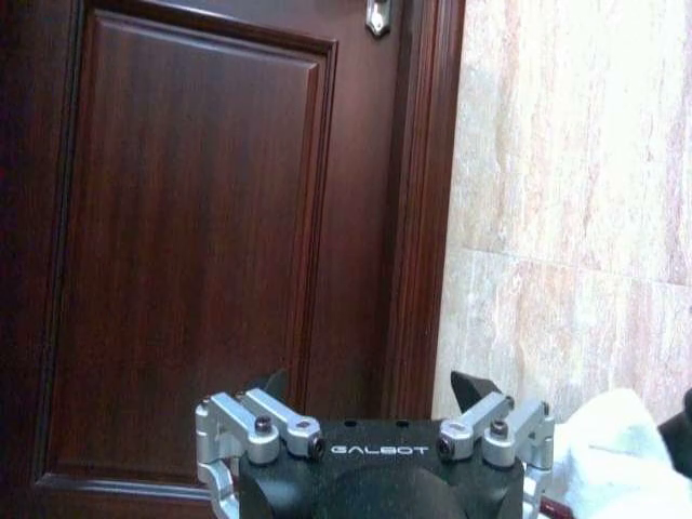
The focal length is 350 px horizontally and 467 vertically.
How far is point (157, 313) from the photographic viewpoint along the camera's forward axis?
597 millimetres

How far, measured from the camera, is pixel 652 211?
60.7 cm

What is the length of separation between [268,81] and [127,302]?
0.377m

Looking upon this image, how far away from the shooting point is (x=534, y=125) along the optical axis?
58.2cm

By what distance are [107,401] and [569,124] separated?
33.65 inches

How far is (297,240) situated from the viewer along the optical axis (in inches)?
24.75

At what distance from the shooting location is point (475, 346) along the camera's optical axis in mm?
562

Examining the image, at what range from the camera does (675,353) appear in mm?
606

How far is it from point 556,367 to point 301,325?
43.4 centimetres

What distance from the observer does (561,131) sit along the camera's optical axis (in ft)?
1.929

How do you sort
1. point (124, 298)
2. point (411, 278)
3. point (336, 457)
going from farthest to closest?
point (124, 298) → point (411, 278) → point (336, 457)

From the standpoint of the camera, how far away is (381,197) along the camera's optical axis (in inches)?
25.48

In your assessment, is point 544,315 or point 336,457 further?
point 544,315

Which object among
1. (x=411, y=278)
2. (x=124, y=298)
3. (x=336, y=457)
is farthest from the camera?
(x=124, y=298)

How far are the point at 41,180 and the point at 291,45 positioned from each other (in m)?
0.451

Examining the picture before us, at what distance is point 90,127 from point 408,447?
689mm

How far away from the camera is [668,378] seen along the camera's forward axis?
604mm

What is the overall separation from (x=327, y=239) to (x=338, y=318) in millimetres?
109

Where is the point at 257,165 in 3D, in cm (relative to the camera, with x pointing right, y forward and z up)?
(-16.9, 62.1, 13.0)

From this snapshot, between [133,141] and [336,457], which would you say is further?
[133,141]

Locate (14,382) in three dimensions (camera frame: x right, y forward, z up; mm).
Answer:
(-552, 567, -145)

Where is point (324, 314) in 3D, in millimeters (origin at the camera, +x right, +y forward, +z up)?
(-50, 633, -69)
